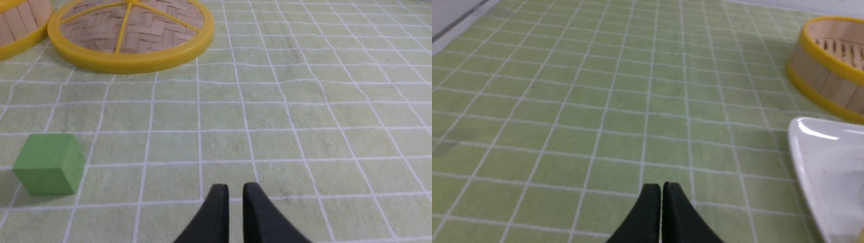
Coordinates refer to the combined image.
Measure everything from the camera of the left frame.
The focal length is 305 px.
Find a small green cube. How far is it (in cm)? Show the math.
Position in the image: (47, 163)
Opposite edges: (48, 133), (48, 195)
Size in pixels = 195 - 133 = 62 px
Physical size ≈ 4.8 cm
Distance from the camera = focal length · physical size / size in pixels = 305 · 4.8 / 62 = 23.6 cm
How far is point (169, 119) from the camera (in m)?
0.311
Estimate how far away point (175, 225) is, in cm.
22.9
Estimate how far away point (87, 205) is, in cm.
23.8
